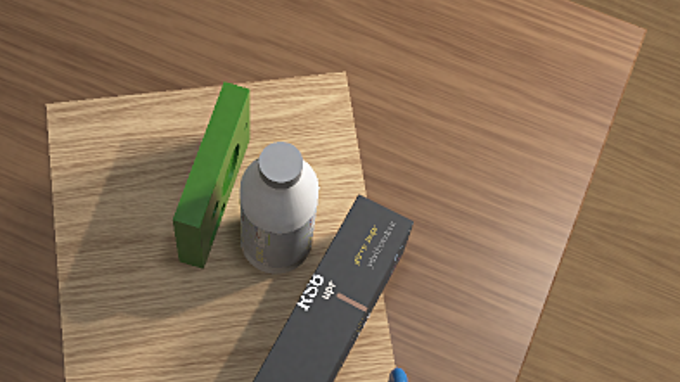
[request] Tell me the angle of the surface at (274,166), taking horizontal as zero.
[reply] ~1°
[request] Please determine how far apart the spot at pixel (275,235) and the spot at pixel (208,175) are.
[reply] ~6.7 centimeters
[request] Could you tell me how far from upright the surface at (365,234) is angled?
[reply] ~90°
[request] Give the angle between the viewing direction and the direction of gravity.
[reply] ~23°
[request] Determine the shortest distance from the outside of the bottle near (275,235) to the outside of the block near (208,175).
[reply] ~1.9 centimeters
